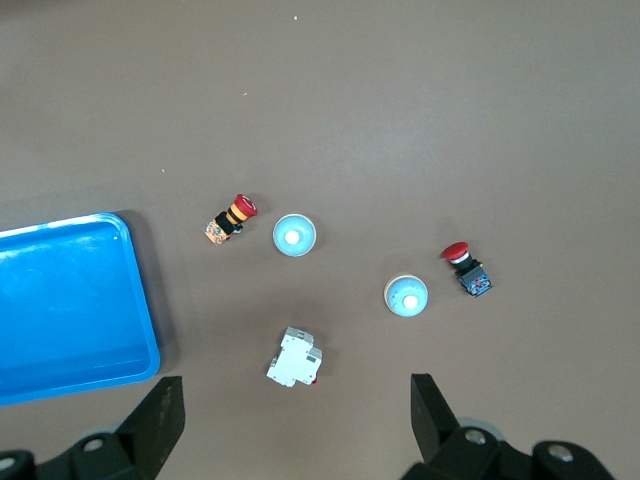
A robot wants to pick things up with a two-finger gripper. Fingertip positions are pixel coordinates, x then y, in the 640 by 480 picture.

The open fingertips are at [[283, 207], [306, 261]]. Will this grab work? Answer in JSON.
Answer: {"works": true}

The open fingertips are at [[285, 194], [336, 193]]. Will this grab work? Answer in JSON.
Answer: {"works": false, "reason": "misses"}

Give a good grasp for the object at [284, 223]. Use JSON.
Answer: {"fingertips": [[274, 216], [317, 251]]}

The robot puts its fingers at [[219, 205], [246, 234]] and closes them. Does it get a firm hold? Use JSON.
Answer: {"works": true}

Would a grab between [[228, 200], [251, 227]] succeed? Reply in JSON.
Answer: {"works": true}

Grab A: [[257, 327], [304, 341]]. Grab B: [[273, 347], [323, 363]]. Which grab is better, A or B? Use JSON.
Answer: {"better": "B", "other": "finger_hits_object"}

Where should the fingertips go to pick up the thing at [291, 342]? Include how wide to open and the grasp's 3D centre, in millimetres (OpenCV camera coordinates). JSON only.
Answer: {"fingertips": [[274, 346], [323, 367]], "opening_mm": 83, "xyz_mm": [-36, 180, 602]}

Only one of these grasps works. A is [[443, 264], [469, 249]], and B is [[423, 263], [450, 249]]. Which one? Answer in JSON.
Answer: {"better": "A", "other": "finger_hits_object"}

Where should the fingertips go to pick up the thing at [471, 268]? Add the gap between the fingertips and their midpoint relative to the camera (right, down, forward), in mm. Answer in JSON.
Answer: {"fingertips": [[448, 277], [482, 257]], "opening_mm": 59, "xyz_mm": [215, 39, 579]}

